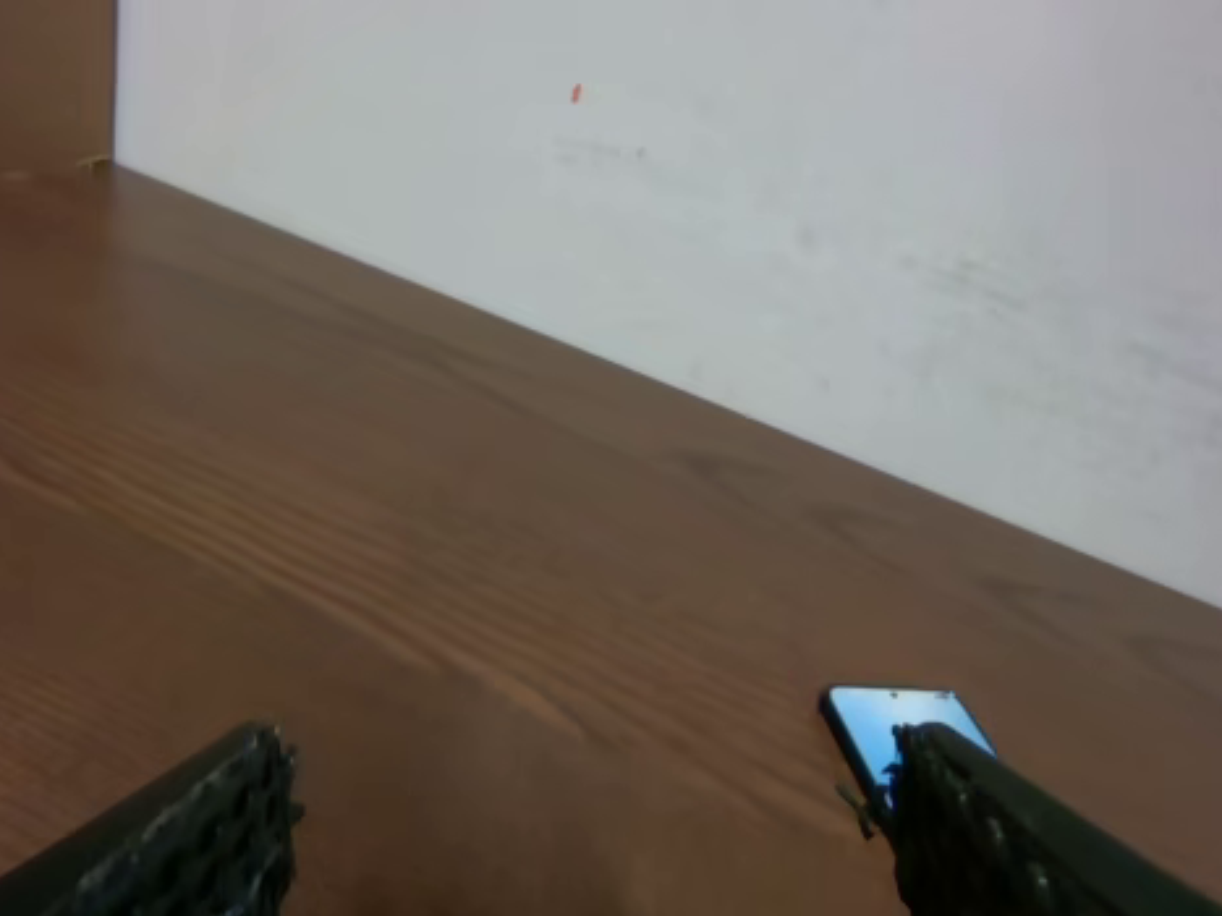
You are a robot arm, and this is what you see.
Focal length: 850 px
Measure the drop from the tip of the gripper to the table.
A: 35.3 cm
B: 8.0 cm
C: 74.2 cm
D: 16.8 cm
D
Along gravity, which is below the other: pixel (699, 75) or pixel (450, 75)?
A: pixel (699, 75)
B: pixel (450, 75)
B
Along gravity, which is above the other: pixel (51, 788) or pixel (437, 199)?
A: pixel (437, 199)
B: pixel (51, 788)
A
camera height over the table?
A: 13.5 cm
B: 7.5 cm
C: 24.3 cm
C
